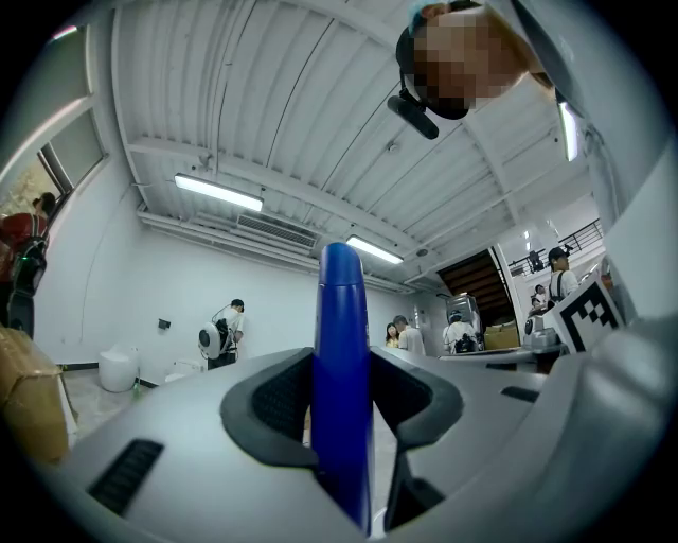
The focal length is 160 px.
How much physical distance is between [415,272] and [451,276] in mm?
879

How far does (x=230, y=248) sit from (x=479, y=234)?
4.555 m

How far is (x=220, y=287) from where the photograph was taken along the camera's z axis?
227.2 cm

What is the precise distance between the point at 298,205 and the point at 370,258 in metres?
1.868

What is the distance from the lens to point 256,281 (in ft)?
8.647

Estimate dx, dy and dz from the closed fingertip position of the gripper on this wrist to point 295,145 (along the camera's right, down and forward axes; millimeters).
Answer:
(-456, -1350, 1274)

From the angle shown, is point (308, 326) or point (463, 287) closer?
point (308, 326)

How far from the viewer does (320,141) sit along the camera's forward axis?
135.2cm

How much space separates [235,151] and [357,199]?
5.267 feet

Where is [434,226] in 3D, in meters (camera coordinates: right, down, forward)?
(1.604, -0.733, 2.371)

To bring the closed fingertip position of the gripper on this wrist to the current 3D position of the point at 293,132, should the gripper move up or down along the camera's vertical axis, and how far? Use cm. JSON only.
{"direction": "up", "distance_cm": 141.6}

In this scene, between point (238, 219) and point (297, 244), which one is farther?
point (297, 244)

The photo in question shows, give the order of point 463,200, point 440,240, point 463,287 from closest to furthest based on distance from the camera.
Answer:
1. point 463,200
2. point 440,240
3. point 463,287

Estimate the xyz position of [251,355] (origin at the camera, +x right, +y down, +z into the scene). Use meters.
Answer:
(-1.353, 1.335, 2.149)

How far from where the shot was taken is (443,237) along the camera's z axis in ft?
8.524

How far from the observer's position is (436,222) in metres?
2.275

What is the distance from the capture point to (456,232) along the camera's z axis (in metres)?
2.460

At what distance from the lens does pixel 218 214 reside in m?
2.200

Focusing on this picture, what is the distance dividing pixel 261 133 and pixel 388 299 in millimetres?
4232

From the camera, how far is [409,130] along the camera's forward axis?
3.861 ft

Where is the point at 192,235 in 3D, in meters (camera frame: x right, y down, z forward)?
(-2.587, -0.614, 2.221)

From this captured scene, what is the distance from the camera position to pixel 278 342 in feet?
7.997

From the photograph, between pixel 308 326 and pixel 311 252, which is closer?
pixel 308 326

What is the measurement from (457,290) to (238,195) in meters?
4.730

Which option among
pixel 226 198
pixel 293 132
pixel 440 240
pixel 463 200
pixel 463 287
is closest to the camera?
pixel 293 132

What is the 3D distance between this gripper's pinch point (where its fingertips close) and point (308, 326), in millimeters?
2920

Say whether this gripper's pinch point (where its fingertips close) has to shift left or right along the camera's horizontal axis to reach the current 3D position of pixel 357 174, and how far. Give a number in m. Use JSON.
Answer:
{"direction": "right", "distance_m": 0.216}
